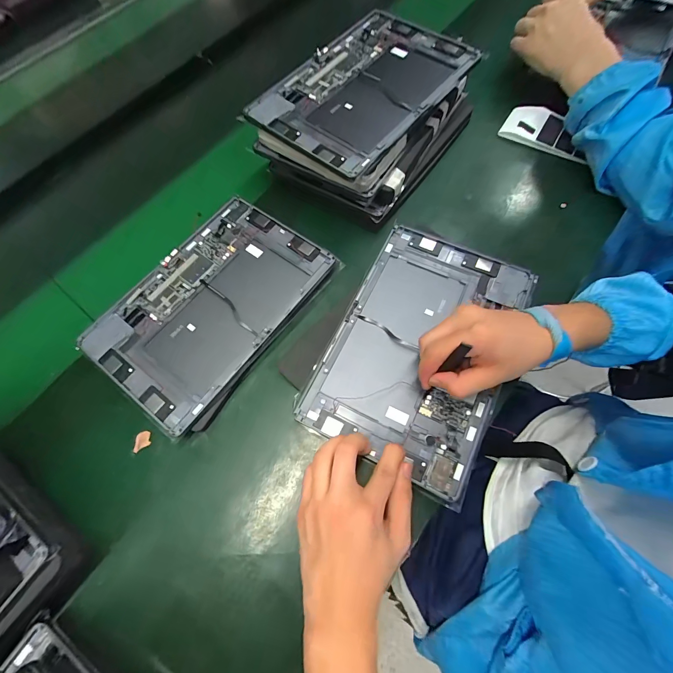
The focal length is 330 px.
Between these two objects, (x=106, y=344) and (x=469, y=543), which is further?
(x=469, y=543)

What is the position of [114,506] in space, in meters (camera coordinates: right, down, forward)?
(-0.209, 0.159, 0.309)

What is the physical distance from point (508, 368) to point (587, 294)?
0.440 ft

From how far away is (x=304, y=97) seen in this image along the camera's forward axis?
380 millimetres

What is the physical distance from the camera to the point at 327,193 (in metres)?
0.402

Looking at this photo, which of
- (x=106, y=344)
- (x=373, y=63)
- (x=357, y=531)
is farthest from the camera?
(x=373, y=63)

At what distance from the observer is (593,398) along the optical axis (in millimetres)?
457

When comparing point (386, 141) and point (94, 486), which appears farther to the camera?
point (386, 141)

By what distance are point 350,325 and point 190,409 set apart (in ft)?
0.605

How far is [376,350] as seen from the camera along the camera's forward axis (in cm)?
34.7

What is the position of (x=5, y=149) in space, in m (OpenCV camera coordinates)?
(-0.947, -0.535, 0.942)

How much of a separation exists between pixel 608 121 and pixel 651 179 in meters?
0.081

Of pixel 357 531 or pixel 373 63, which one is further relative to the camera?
pixel 373 63

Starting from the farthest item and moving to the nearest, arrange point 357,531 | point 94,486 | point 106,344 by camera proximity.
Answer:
point 106,344, point 94,486, point 357,531

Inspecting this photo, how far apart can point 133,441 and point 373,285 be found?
11.79 inches

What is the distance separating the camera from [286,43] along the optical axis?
0.616 meters

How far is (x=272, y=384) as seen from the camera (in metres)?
0.348

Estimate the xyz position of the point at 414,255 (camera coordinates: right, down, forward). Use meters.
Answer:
(0.091, -0.095, 0.383)

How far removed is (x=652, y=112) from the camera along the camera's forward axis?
346 mm

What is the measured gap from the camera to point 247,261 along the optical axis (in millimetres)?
396

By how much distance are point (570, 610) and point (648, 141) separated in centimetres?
45.6

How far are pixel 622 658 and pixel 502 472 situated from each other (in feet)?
0.709

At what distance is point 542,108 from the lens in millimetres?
446
